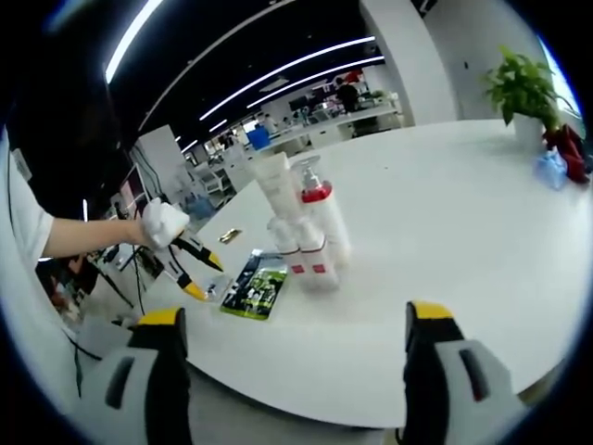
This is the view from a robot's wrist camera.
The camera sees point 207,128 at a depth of 15.9 feet.
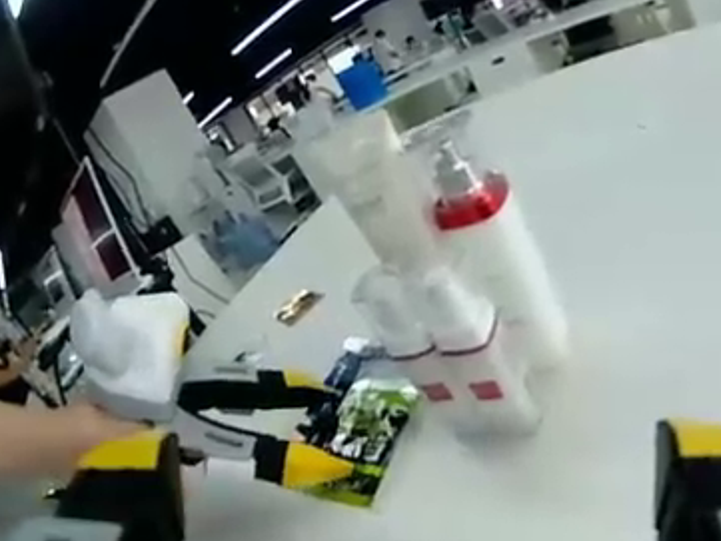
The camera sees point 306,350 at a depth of 1.5 feet.
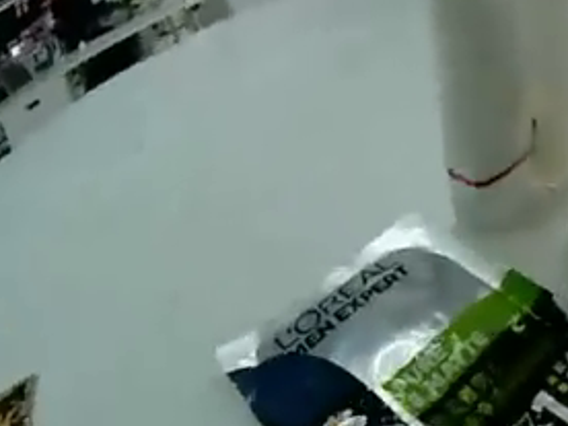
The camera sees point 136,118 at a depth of 1.8 feet.
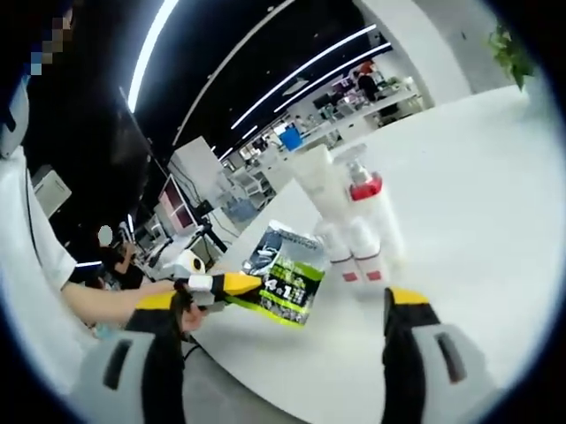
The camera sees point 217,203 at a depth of 14.3 feet.
